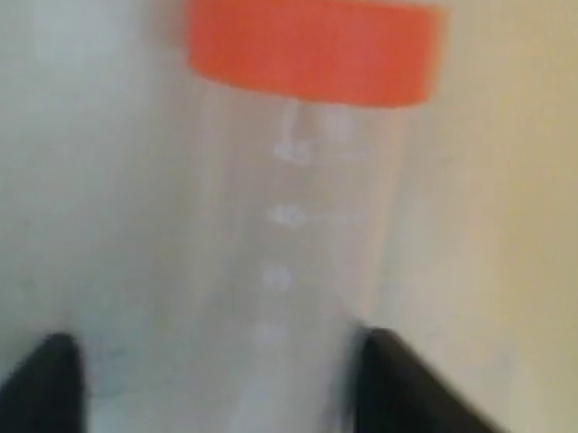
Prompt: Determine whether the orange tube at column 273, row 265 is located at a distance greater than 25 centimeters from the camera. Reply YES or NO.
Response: NO

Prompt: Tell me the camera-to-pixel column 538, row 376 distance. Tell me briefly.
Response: Somewhere near 14.6 centimeters.

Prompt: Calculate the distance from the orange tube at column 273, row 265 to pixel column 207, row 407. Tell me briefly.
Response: My estimate is 2.9 centimeters.

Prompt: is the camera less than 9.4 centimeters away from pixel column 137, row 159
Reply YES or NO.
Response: NO

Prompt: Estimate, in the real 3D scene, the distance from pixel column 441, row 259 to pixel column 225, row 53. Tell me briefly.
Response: Best guess: 5.9 centimeters.

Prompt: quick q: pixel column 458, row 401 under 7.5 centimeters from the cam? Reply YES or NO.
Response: NO

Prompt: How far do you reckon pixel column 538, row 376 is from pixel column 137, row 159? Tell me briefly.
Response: 8.4 centimeters

